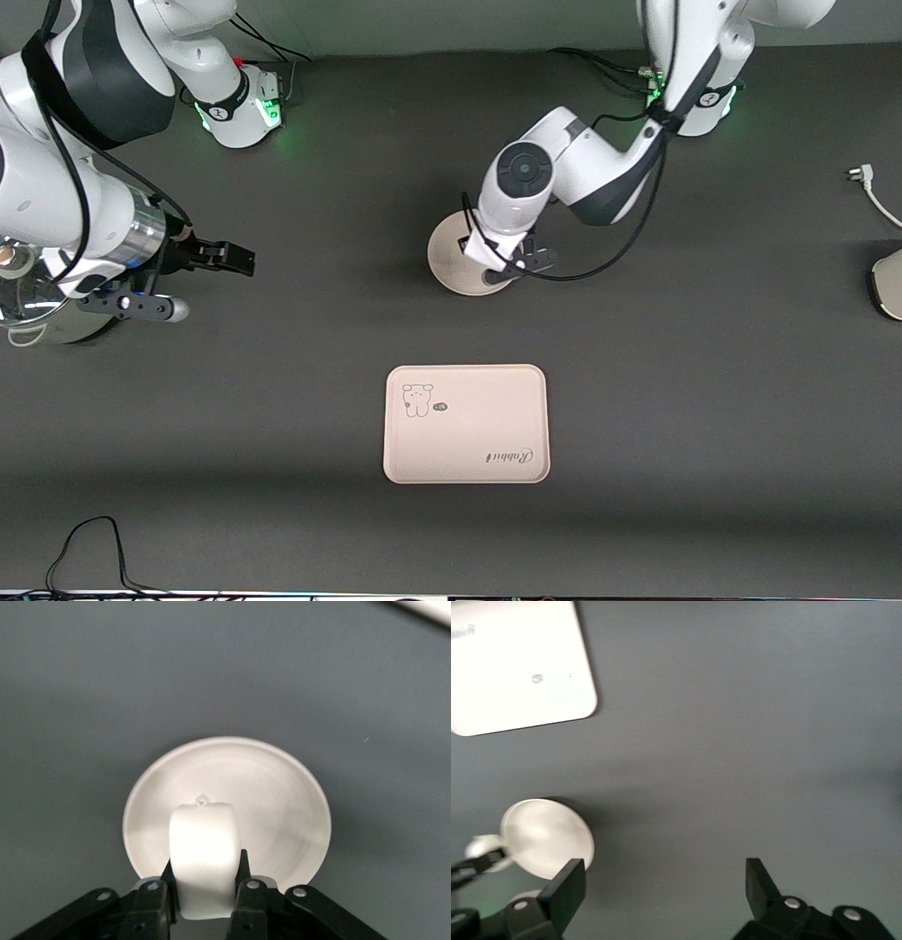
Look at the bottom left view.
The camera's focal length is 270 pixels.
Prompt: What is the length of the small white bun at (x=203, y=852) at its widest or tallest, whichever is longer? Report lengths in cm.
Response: Around 5.6cm, longest side.

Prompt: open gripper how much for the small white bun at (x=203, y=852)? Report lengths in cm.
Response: About 3.3cm.

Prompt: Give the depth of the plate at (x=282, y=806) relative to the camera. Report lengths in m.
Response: Maybe 0.274m.

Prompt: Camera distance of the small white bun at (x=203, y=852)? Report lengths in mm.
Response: Roughly 131mm from the viewpoint.

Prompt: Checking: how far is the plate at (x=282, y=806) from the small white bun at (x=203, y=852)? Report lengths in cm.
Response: Roughly 15.7cm in a straight line.

